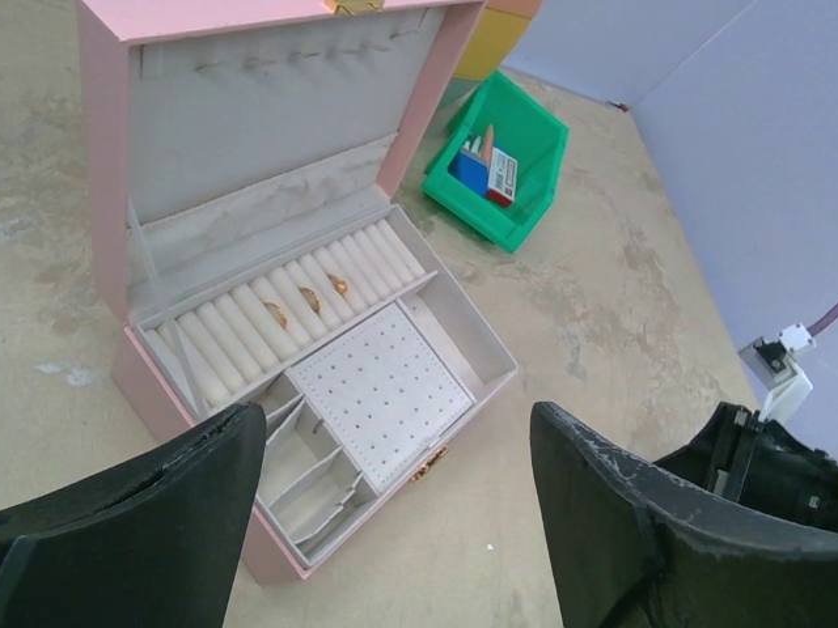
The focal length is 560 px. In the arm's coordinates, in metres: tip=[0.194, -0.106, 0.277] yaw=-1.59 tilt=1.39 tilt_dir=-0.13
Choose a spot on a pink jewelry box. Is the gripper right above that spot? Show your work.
Pink jewelry box: at (287, 300)
Where the gripper would land: (190, 548)
Gap right in the image ~ 0.020 m
Gap up in the image ~ 0.150 m
Image right, in the arm's axes = (cos(yaw), sin(yaw)) = (cos(-1.59), sin(-1.59)) = (-0.019, -1.000)
Image up, in the arm's axes = (-sin(yaw), cos(yaw)) = (1.000, -0.019)
Move = gap right * image right + gap up * image up = 0.020 * (-0.019, -1.000) + 0.150 * (1.000, -0.019) = (0.150, -0.023) m
Goal = tip + move = (0.194, -0.106) + (0.150, -0.023) = (0.344, -0.129) m
Length of the move = sqrt(0.150**2 + (-0.023)**2) = 0.152 m
Lined up (within 0.02 m)? 0.152 >= 0.02, so no
